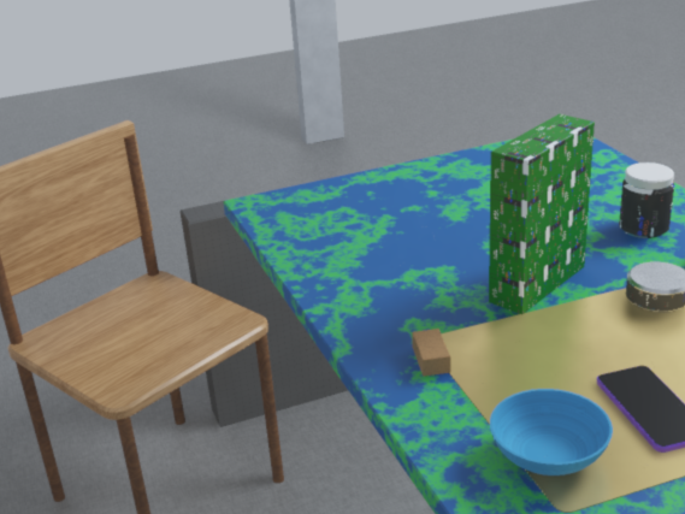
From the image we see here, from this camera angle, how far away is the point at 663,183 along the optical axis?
143.4cm

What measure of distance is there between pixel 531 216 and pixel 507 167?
7.2cm

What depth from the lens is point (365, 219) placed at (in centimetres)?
159.4

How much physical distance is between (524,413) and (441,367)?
0.140 m

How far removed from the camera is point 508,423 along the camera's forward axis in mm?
1074

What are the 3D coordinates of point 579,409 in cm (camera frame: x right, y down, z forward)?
(26.3, 17.0, 107.4)

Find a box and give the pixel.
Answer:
(538, 211)

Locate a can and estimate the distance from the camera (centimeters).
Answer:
[659,287], 127.9 centimeters

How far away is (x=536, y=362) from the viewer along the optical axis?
1.206 m

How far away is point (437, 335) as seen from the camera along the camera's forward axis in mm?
1229

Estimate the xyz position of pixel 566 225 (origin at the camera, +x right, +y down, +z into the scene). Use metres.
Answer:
(0.306, -0.043, 1.327)

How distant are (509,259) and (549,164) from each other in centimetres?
13.5

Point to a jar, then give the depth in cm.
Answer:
(647, 200), 144.3 cm

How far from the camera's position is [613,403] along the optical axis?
1123 millimetres

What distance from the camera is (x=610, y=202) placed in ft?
5.228

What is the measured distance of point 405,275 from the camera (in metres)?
1.425

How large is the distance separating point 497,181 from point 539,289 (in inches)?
6.91

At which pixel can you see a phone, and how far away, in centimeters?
(654,408), 109.7 centimeters
